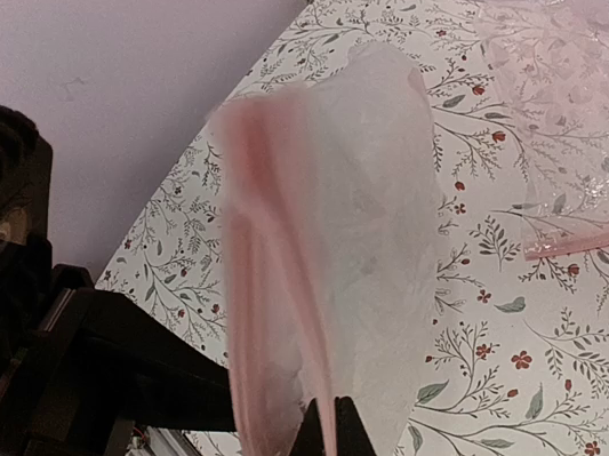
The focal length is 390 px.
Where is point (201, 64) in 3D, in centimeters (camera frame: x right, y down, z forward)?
(-18.4, -28.5, 62.9)

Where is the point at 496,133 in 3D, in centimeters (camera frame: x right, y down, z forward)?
(20.8, -10.2, 37.8)

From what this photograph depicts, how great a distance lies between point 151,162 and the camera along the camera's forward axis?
0.64 meters

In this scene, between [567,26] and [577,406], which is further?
[567,26]

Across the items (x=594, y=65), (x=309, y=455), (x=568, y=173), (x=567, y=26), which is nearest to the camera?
(x=309, y=455)

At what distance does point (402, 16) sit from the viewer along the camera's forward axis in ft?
1.72

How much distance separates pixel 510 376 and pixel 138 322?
0.29 meters

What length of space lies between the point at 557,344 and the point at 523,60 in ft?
1.11

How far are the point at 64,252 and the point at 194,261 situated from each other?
0.884 feet

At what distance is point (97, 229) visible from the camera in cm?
60.5

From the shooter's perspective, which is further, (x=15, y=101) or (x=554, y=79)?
(x=15, y=101)

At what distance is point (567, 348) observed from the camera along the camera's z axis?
267 millimetres

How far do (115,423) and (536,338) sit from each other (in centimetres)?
31.4

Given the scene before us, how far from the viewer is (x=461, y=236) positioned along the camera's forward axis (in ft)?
1.16

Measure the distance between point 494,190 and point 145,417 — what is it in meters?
0.35

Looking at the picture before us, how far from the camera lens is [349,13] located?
586mm

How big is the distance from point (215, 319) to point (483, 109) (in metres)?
0.40

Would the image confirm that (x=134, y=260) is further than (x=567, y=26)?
Yes

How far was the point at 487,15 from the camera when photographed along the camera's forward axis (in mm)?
451

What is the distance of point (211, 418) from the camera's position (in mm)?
131

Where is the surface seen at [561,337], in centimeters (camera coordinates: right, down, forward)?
(21.7, 9.6, 27.3)

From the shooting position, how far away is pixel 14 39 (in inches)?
15.33

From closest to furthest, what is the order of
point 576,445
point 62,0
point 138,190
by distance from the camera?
point 576,445, point 62,0, point 138,190
